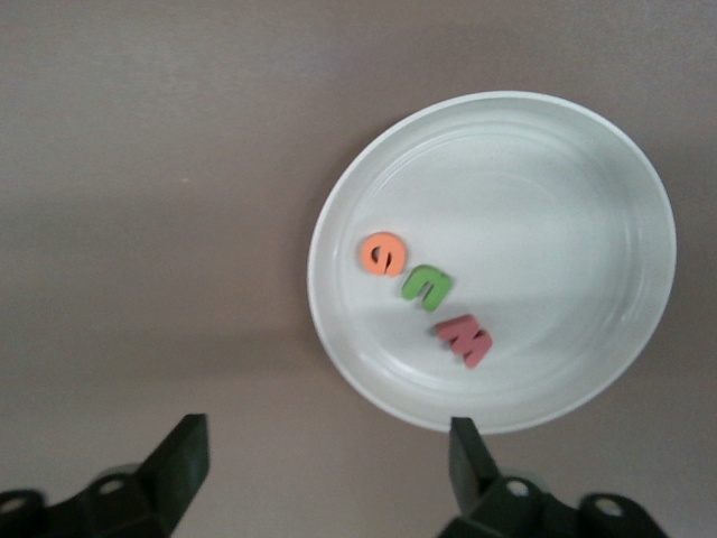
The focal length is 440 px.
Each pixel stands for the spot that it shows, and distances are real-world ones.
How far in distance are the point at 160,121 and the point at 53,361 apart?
18.4 cm

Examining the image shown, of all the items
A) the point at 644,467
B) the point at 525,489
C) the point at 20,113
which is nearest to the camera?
the point at 525,489

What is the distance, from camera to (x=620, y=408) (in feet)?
0.94

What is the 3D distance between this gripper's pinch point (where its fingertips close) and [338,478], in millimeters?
179

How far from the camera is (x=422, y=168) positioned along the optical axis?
0.774 feet

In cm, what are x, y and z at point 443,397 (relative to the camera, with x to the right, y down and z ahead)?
(5.3, 8.1, 27.9)

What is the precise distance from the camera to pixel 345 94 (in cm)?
23.2

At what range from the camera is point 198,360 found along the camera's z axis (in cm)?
28.9

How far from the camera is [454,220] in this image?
0.25 meters

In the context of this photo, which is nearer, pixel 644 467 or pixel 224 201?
pixel 224 201

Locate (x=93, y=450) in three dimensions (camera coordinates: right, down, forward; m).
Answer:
(-0.198, 0.133, 0.318)

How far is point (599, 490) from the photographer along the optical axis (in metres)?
0.31

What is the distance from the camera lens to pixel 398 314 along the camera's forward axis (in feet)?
0.88

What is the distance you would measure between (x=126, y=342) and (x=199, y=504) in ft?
0.47

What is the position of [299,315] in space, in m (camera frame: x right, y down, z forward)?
(-0.039, 0.028, 0.276)

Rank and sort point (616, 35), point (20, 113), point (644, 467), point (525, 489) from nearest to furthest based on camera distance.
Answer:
point (525, 489)
point (616, 35)
point (20, 113)
point (644, 467)

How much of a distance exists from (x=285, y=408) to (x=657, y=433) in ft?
0.84

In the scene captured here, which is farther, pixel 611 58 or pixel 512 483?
pixel 611 58

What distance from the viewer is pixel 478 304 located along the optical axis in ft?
0.87

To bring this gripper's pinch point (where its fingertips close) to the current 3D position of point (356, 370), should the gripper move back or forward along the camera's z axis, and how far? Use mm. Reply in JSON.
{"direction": "forward", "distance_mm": 101}

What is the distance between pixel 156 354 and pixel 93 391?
0.06 m

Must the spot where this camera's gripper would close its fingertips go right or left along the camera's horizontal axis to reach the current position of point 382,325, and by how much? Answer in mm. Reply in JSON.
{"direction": "right", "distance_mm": 24}

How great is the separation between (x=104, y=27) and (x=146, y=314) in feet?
0.54

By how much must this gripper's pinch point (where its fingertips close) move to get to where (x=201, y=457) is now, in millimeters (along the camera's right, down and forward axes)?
(-43, 4, -18)

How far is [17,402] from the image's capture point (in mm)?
307

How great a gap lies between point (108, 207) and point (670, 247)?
31.7 cm

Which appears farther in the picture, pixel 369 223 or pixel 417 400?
pixel 417 400
